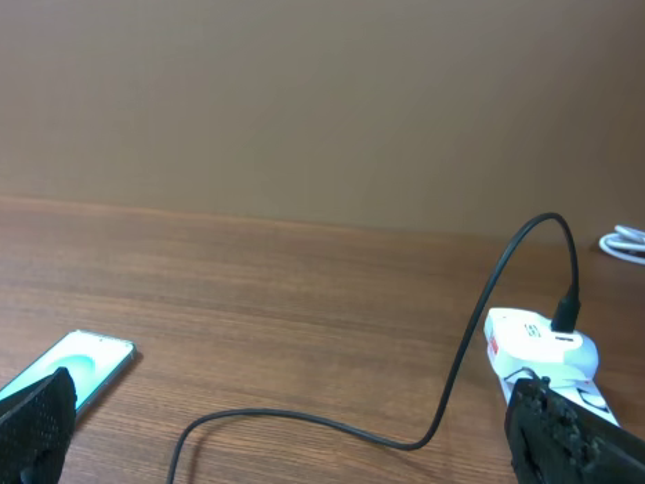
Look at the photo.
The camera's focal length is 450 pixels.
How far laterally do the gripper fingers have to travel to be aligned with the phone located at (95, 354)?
16 centimetres to the left
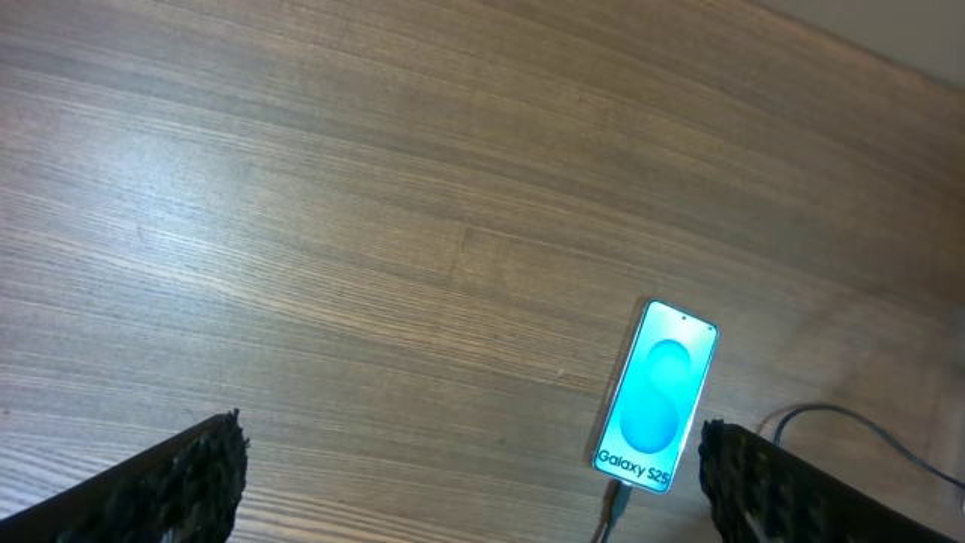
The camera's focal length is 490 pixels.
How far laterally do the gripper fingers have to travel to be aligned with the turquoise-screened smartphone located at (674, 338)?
16 centimetres to the right
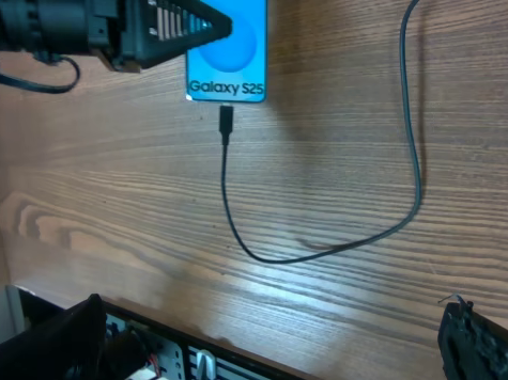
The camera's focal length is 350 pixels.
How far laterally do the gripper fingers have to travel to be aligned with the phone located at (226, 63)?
4 centimetres to the left
